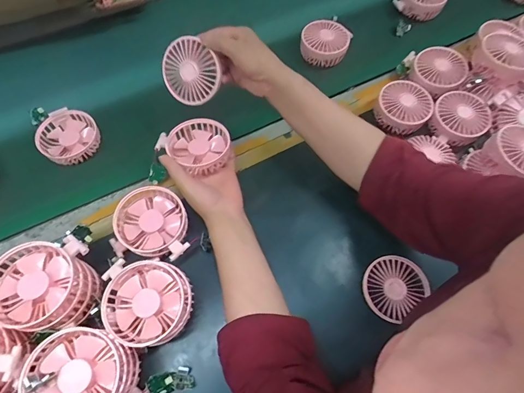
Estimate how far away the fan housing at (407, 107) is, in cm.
57.1
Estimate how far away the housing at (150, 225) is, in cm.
45.7
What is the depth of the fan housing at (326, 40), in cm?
63.7
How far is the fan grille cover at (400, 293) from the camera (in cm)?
46.8
